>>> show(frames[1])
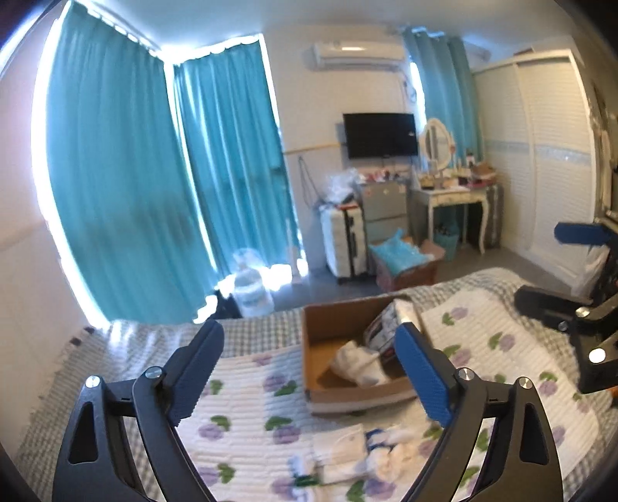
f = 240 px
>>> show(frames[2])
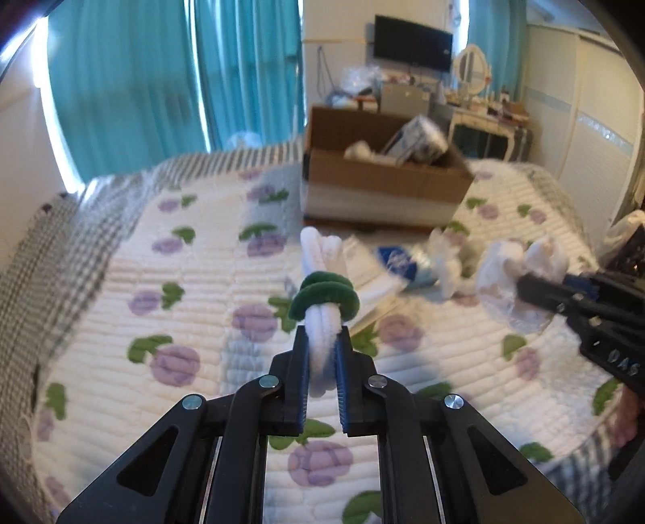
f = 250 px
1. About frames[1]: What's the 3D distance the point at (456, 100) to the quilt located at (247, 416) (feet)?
9.5 ft
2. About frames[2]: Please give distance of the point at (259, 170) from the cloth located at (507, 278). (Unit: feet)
1.4 ft
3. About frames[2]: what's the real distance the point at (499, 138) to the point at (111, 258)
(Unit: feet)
8.9 ft
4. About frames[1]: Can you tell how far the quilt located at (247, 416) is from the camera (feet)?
1.2 ft
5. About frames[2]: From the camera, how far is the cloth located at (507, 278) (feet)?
0.4 ft
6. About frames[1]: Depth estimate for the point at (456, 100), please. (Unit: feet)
5.5 ft
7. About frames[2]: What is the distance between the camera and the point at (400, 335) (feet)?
0.7 ft
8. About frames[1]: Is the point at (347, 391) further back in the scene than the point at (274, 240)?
no
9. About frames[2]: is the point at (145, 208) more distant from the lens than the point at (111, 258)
yes
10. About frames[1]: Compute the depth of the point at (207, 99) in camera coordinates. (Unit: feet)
5.6 ft
